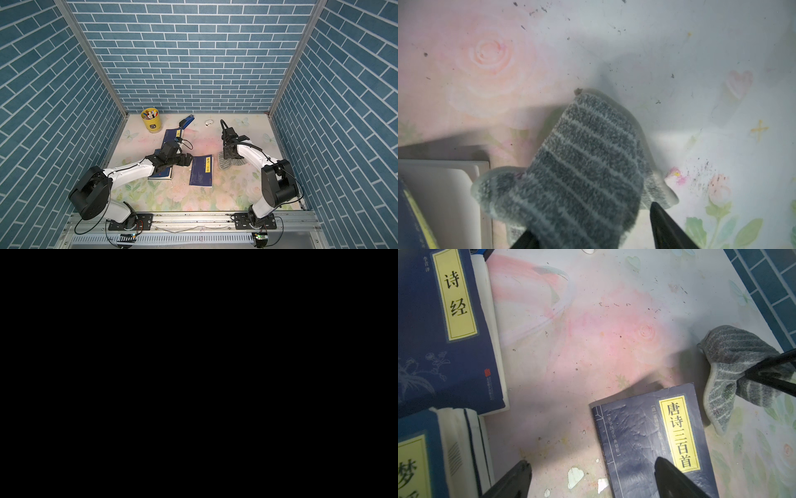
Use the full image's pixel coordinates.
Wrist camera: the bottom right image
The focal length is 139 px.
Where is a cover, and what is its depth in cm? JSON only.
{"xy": [639, 443], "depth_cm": 16.8}
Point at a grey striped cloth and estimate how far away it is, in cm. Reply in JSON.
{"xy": [733, 378], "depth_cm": 19.8}
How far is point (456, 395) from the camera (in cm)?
13.5
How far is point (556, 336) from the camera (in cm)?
19.4
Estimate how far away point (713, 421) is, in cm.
20.0
